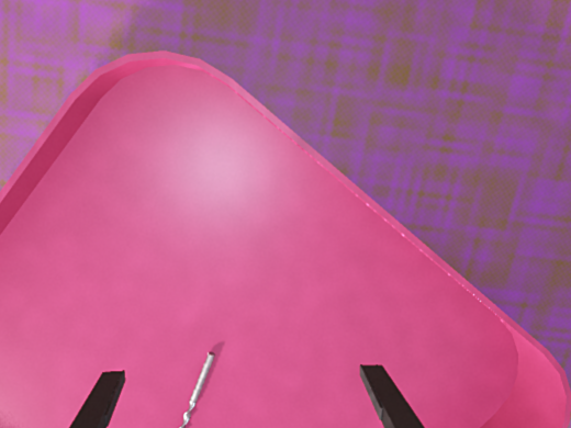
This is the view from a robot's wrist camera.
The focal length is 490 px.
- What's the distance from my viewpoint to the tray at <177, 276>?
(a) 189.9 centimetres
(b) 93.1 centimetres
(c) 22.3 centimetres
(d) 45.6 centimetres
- c
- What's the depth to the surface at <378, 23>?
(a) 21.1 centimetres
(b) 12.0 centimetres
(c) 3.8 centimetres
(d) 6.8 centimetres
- a
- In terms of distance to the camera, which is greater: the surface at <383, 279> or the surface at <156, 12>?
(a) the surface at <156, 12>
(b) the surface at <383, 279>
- b
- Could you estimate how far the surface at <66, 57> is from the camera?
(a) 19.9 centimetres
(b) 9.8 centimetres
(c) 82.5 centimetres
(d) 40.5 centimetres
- a
